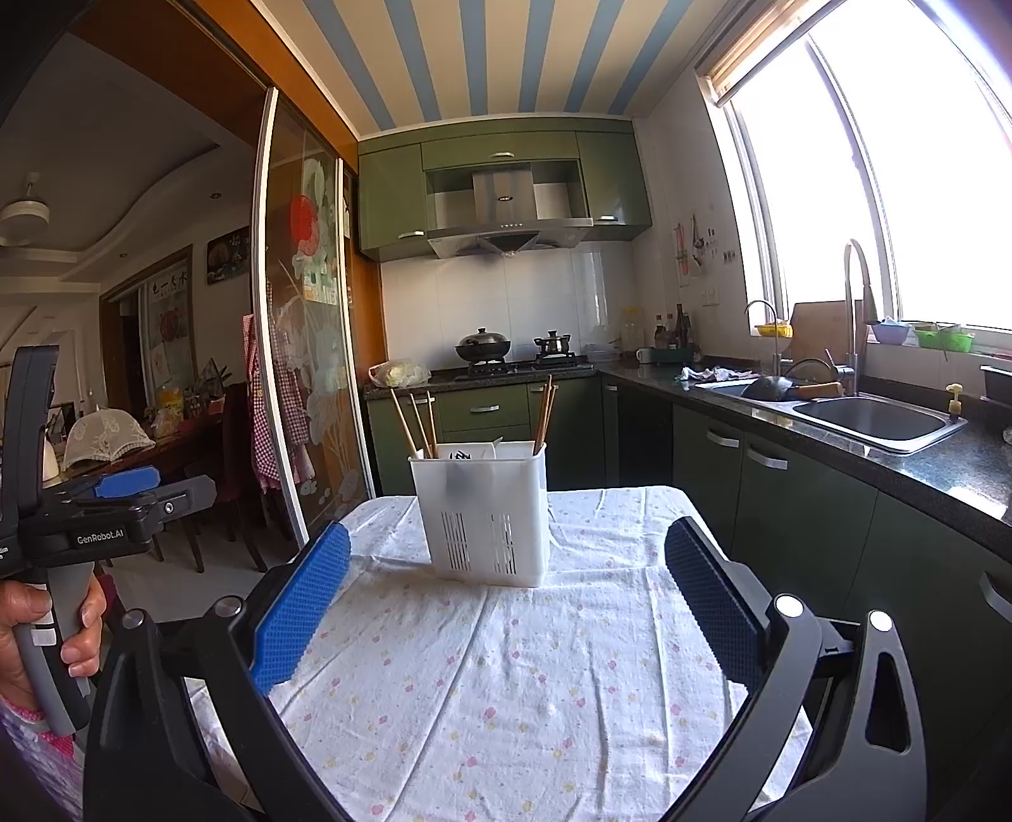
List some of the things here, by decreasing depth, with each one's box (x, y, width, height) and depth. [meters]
1. gas stove: [454, 352, 139, 29], 2.260 m
2. black cooking pot: [455, 328, 56, 35], 2.163 m
3. range hood: [427, 165, 166, 94], 1.954 m
4. checkered apron: [243, 286, 71, 204], 1.319 m
5. wooden cutting board: [785, 300, 82, 65], 0.969 m
6. white plastic container: [409, 441, 140, 146], 0.399 m

